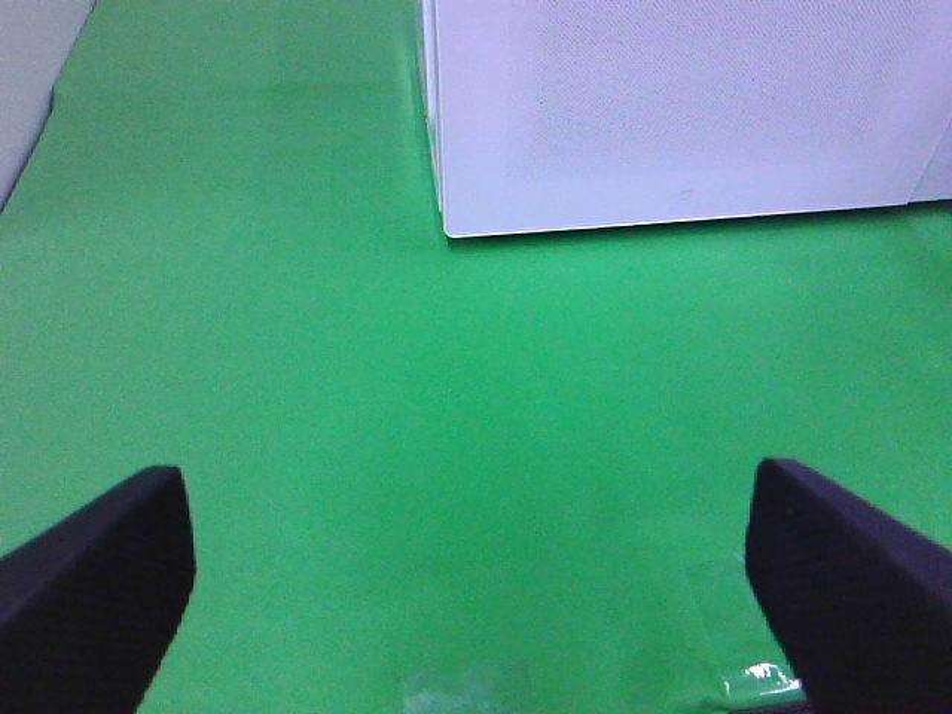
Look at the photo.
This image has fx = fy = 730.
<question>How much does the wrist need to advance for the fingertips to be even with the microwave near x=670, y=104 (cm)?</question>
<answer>Around 39.3 centimetres forward.</answer>
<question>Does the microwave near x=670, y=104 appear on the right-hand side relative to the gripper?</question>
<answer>yes</answer>
